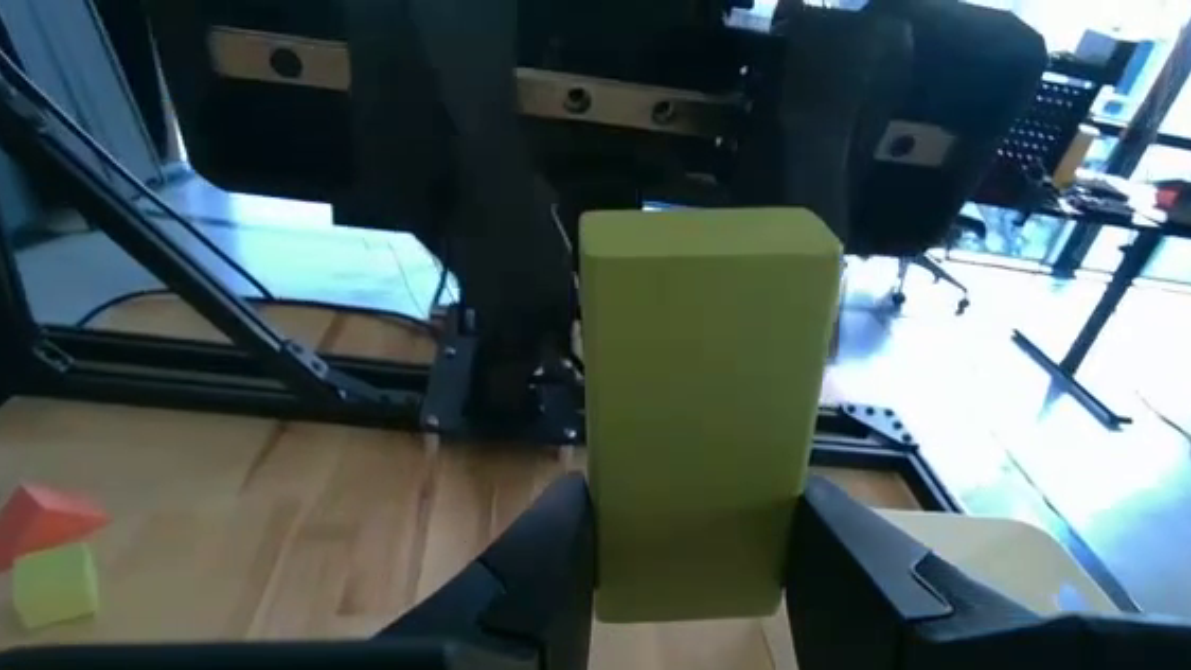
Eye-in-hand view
The yellow-green block at (708, 278) is roughly 1 in across.
The camera sees the yellow-green block at (708, 278) at a depth of 3 in.
The distance from the yellow-green block at (708, 278) to the red block at (47, 518) is 19 in.
